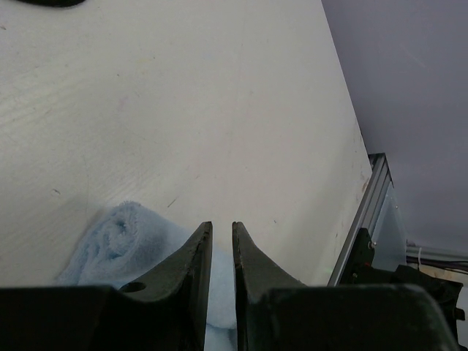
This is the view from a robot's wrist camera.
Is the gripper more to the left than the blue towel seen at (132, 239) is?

no

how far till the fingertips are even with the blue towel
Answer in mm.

About 8mm along the axis.

